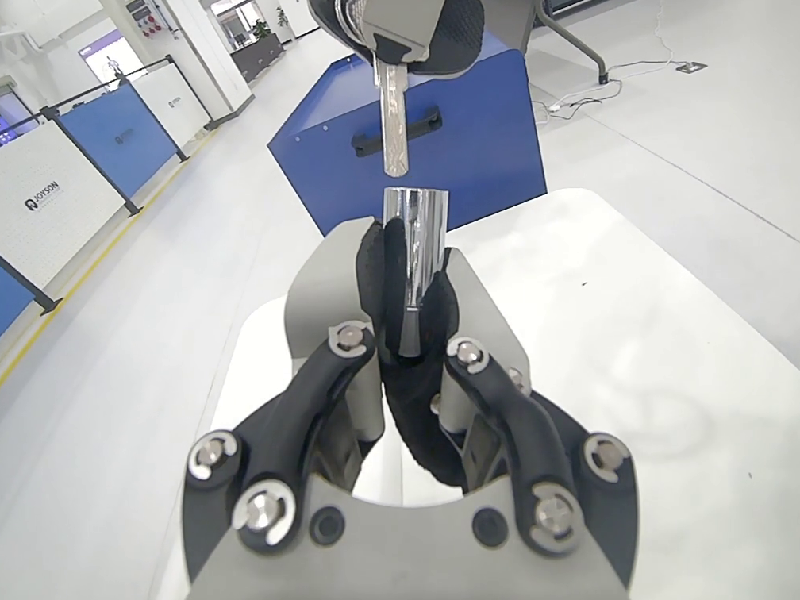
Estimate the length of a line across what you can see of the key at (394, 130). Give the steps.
True span ~ 3.5 cm
Endpoints: (390, 64), (398, 176)
Span in the image = sqrt((398 - 390)**2 + (176 - 64)**2) = 112 px
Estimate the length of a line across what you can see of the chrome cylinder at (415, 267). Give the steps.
True span ~ 5.1 cm
Endpoints: (415, 188), (415, 355)
Span in the image = 355 - 188 = 167 px
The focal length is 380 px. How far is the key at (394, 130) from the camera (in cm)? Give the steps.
Distance = focal length * true span / span in the image = 380 * 3.5 / 112 = 11.9 cm
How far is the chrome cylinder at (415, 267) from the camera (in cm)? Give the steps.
Distance = focal length * true span / span in the image = 380 * 5.1 / 167 = 11.6 cm
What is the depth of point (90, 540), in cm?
110.0
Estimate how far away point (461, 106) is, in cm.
55.7
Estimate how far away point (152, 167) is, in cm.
431.7
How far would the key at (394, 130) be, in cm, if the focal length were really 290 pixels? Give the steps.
Distance = focal length * true span / span in the image = 290 * 3.5 / 112 = 9.1 cm
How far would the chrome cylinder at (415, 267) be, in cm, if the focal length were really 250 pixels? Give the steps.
Distance = focal length * true span / span in the image = 250 * 5.1 / 167 = 7.6 cm
